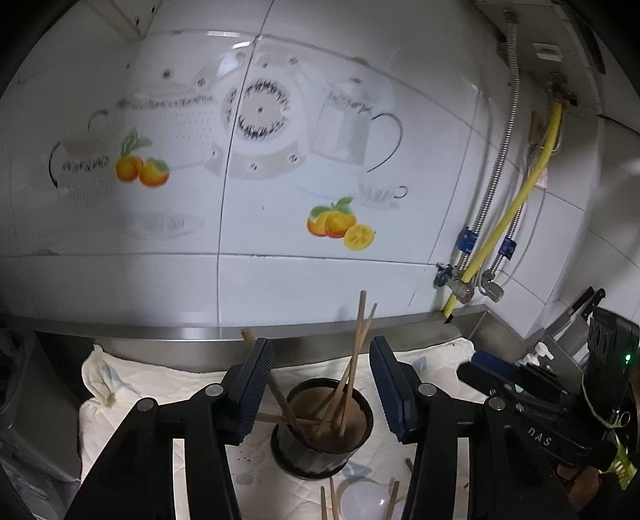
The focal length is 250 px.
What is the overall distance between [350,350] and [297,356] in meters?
0.09

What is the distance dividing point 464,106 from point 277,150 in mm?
297

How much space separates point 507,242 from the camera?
400 mm

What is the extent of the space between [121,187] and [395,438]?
50.3 cm

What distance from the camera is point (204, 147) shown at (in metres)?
0.20

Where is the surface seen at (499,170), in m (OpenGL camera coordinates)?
(0.282, 0.169, -0.287)

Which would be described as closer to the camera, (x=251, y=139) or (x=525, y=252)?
(x=251, y=139)

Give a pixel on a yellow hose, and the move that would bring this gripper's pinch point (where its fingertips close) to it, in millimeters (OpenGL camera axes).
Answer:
[501,223], offset (332, 133, -225)

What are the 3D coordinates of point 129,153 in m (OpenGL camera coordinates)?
(-0.191, 0.124, -0.167)

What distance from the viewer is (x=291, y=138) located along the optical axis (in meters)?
0.23

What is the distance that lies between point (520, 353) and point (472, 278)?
25.3 centimetres

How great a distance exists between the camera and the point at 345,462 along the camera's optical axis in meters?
0.25

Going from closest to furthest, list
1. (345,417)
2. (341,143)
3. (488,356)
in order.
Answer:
(488,356) < (341,143) < (345,417)

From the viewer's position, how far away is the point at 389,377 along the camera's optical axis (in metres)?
0.09

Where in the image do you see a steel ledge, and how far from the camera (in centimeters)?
(159,332), 27.2 centimeters

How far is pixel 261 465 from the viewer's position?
0.821 feet

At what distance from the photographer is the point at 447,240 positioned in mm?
389

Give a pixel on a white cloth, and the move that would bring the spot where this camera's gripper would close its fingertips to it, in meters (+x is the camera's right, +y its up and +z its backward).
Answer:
(168, 395), offset (-0.229, -0.143, -0.157)

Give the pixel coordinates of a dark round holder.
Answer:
(320, 447)

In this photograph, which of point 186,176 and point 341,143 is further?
point 341,143

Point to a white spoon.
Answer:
(360, 499)

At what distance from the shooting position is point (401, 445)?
0.31 metres
